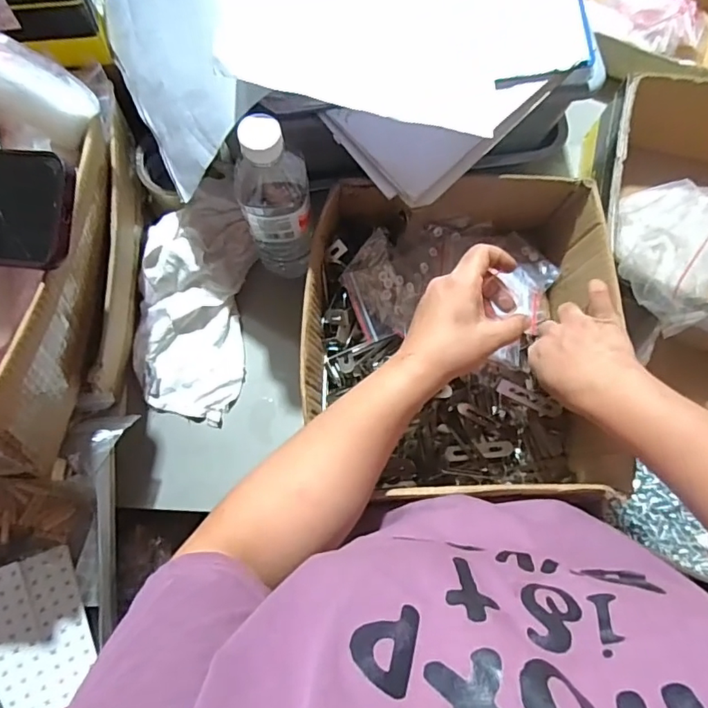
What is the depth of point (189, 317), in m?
0.549
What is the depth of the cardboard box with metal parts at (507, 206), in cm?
50.7
